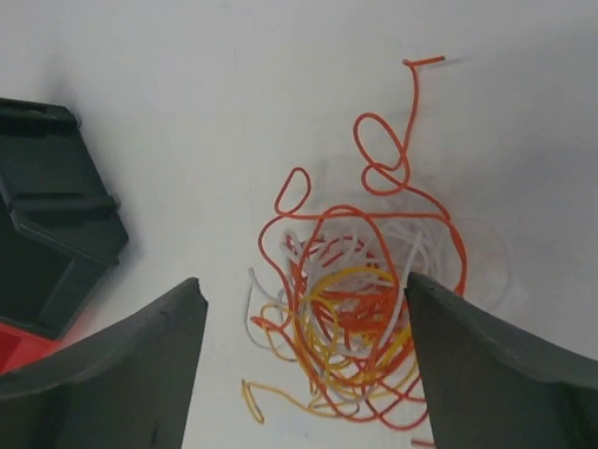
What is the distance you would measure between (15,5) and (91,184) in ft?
0.818

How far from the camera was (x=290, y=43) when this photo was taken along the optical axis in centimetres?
25.6

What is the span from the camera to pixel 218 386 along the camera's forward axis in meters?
0.311

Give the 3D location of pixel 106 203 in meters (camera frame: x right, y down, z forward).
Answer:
(-0.148, -0.016, 0.356)

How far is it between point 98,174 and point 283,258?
20.6cm

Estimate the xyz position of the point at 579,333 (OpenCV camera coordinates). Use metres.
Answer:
(0.110, 0.043, 0.176)

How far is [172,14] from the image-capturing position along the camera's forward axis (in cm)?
31.7

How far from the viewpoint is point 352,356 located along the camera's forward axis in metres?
0.204

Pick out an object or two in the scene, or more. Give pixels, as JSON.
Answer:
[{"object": "cables", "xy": [350, 319]}]

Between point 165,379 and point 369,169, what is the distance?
0.153 metres

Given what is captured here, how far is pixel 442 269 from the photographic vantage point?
209 millimetres

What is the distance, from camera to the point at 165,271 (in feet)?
1.115

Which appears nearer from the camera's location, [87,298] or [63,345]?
[87,298]

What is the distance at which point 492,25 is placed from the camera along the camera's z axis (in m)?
0.190

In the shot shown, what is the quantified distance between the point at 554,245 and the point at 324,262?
0.106 m

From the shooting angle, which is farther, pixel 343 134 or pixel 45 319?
pixel 45 319

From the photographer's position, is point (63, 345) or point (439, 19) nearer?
point (439, 19)

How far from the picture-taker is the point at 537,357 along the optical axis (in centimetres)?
7.9
